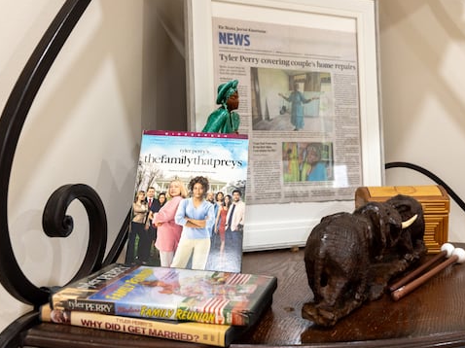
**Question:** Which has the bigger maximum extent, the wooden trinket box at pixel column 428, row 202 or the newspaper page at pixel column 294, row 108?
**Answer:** newspaper page

